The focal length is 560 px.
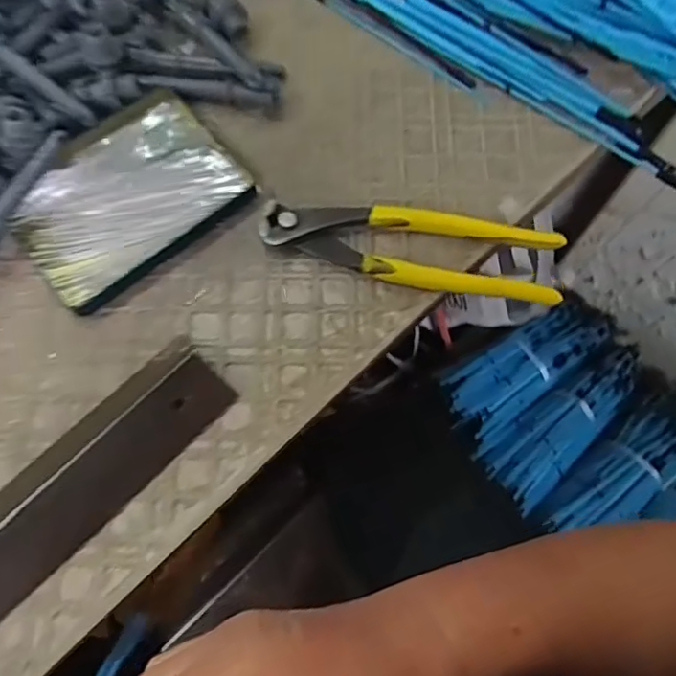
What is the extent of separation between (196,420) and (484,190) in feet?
0.698

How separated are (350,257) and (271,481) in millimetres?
766

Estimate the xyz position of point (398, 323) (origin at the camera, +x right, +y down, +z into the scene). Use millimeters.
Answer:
(33, -8, 306)

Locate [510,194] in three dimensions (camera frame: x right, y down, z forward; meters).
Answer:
(0.102, -0.085, 0.335)

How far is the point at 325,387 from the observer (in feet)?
0.978

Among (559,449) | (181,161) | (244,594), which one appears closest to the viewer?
(181,161)

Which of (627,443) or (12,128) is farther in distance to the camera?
(627,443)

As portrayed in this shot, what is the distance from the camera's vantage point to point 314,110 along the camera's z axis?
0.361 meters

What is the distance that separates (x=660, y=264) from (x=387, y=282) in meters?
0.704

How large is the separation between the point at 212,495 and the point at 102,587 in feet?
0.210

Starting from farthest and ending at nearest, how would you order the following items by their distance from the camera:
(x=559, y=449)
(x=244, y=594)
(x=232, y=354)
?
(x=244, y=594) > (x=559, y=449) > (x=232, y=354)

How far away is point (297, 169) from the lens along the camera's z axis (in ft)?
1.129

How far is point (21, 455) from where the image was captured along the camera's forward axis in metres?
0.287

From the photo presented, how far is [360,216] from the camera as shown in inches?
12.40

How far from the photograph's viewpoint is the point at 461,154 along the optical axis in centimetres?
34.6

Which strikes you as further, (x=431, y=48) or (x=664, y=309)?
(x=664, y=309)

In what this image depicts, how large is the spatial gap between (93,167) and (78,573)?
0.742 ft

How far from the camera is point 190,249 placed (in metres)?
0.321

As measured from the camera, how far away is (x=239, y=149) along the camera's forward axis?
34.5 centimetres

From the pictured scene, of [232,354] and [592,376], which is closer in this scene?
[232,354]

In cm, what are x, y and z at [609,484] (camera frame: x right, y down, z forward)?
(41.4, 22.3, 86.1)

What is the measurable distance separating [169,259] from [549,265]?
812mm

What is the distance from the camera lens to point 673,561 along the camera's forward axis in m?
0.244
